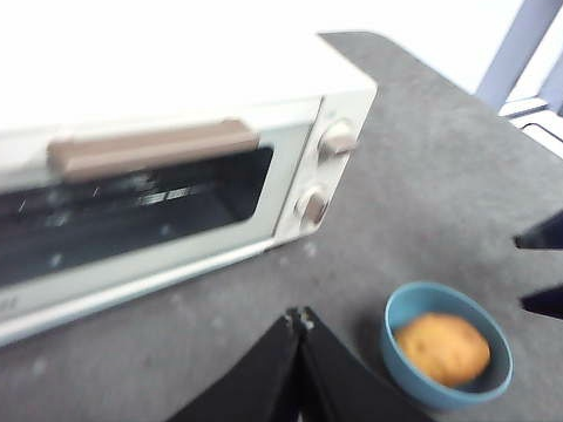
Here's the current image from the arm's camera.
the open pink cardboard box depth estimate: no open pink cardboard box visible
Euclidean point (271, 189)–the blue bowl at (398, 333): 17.9 centimeters
